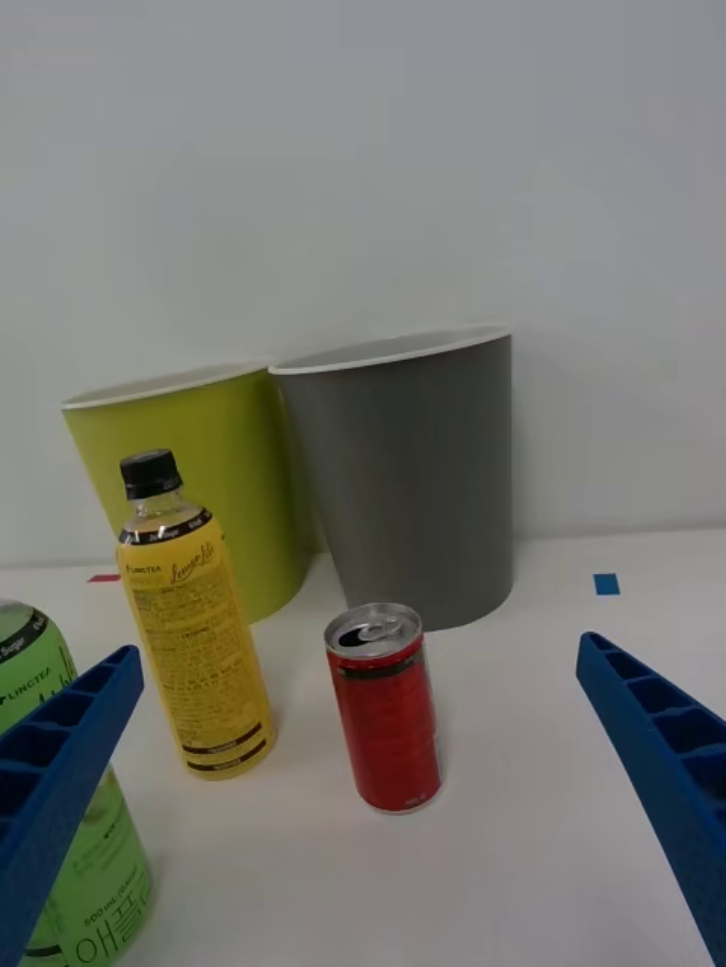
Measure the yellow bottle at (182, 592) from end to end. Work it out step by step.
Real size: about 20.7 cm
Endpoints: (138, 453), (240, 773)
Size in pixels = sqrt((240 - 138)^2 + (773 - 453)^2) = 336 px
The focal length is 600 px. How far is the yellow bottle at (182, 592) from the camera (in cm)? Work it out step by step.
Distance = focal length * real size / size in pixels = 600 * 20.7 / 336 = 37.0 cm
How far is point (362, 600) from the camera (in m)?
0.51
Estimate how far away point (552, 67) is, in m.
0.48
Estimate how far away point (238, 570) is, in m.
0.53
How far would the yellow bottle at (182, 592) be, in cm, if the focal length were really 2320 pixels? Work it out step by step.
Distance = focal length * real size / size in pixels = 2320 * 20.7 / 336 = 142.9 cm
